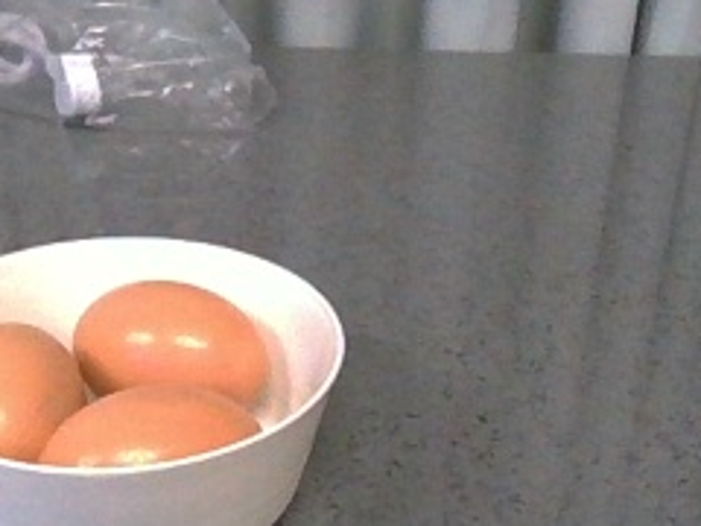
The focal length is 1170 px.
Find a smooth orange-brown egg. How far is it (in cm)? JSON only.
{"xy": [153, 331], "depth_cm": 32.2}
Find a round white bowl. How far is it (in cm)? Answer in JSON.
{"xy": [132, 524], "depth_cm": 26.5}
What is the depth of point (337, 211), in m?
0.495
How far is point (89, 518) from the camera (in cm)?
26.2
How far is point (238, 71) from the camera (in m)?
0.589
